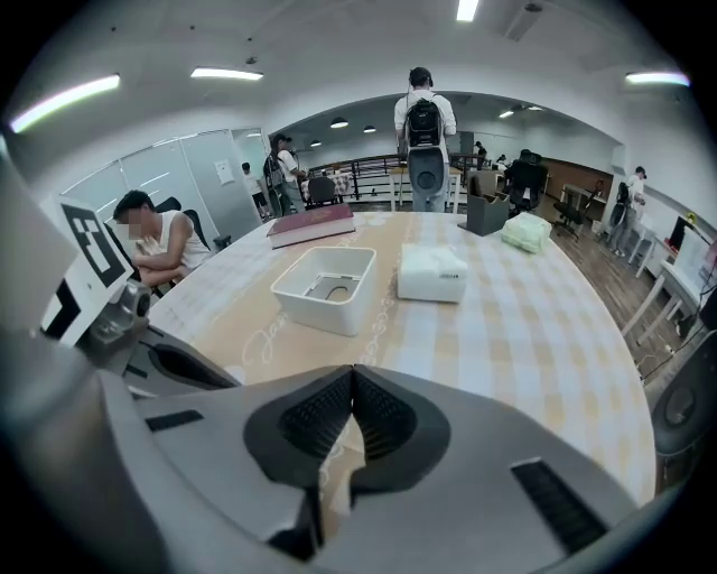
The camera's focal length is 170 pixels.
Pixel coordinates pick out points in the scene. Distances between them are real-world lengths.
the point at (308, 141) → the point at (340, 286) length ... 551 centimetres.
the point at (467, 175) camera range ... 36 centimetres.
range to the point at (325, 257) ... 31 centimetres.
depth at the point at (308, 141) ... 383 centimetres.
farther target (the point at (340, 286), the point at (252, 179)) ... The point at (252, 179).
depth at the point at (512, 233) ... 33 centimetres.
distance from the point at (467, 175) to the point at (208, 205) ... 358 centimetres.
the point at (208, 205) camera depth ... 220 centimetres.
